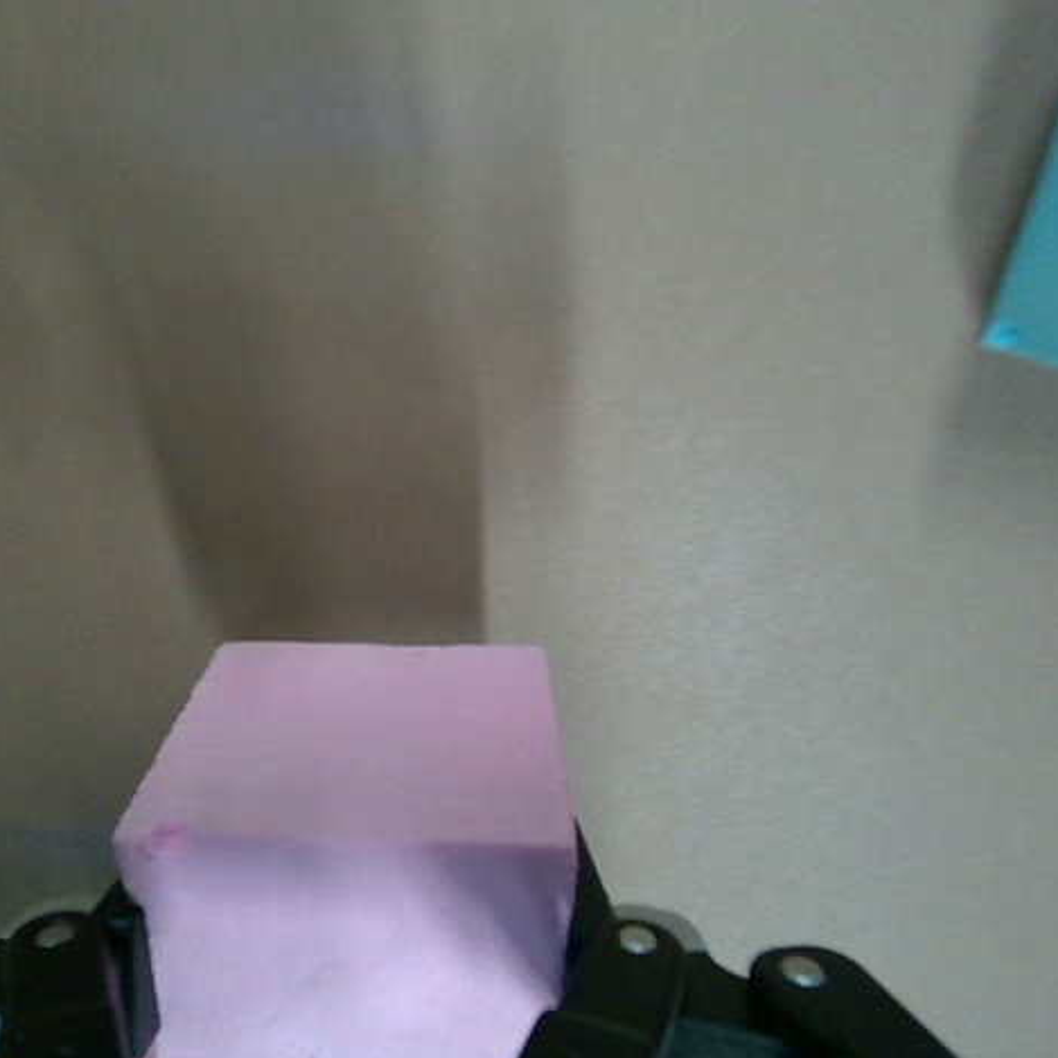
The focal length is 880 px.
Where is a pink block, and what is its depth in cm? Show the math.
Pixel: (348, 858)
Edges: (118, 862), (574, 862)
Span in the image = 574 - 118 = 456 px
Physical span ≈ 6.2 cm
Distance from the camera = focal length · physical span / span in the image = 880 · 6.2 / 456 = 12.0 cm
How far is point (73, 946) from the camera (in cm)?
11.0
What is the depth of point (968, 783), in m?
0.224
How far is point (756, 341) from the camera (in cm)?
18.9
